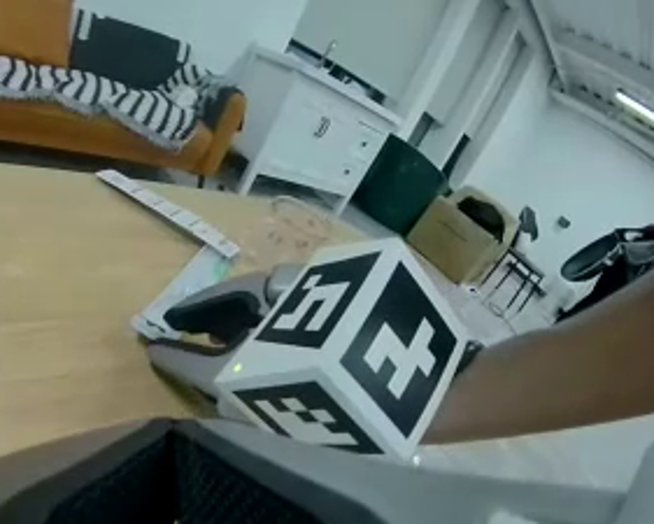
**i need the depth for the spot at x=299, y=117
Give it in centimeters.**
approximately 188.2 cm

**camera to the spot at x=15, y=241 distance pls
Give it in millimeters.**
approximately 243 mm

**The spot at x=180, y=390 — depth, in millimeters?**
approximately 250 mm

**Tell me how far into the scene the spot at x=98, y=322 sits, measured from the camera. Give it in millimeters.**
approximately 245 mm

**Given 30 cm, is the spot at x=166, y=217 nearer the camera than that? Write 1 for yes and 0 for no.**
0

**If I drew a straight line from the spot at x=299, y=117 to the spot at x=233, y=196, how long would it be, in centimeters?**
approximately 140.8 cm

